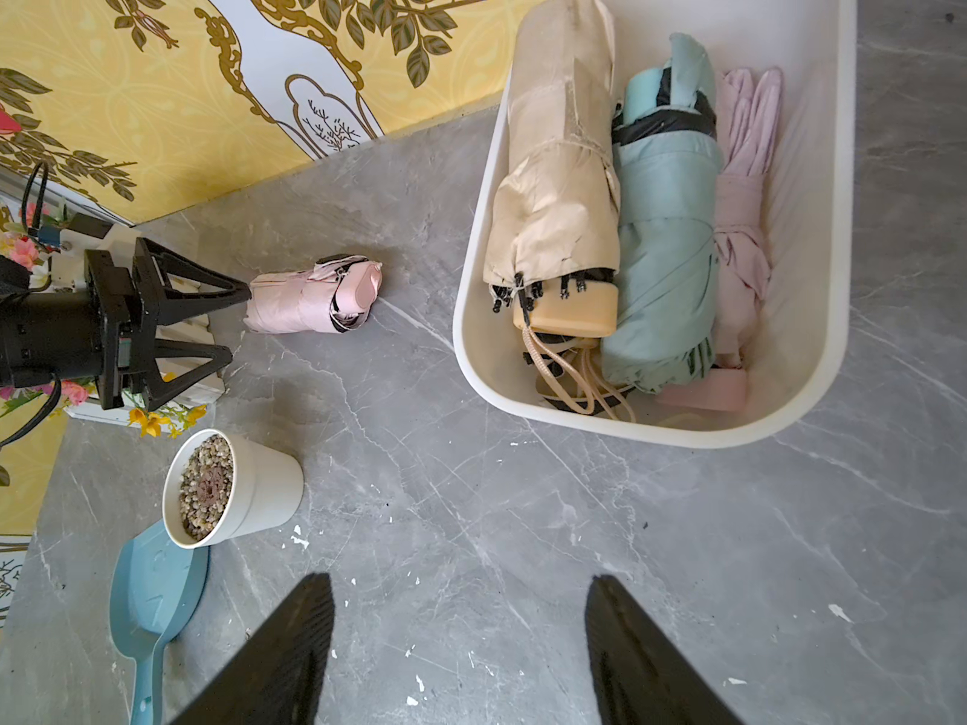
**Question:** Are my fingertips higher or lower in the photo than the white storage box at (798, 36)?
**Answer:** lower

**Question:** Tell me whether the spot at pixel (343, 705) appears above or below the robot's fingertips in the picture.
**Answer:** below

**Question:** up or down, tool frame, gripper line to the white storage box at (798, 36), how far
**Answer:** up: 13.6 centimeters

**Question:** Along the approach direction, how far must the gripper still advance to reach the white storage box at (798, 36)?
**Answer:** around 19.7 centimeters

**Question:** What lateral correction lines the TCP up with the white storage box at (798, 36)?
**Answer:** right: 17.6 centimeters

